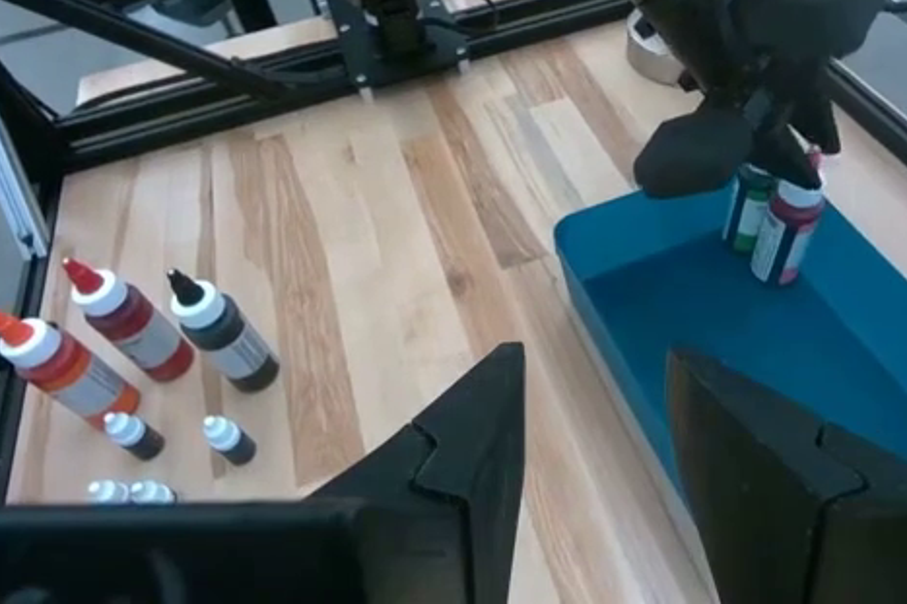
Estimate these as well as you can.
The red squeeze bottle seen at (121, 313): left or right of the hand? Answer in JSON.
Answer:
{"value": "left"}
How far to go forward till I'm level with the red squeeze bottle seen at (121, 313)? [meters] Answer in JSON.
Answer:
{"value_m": 0.269}
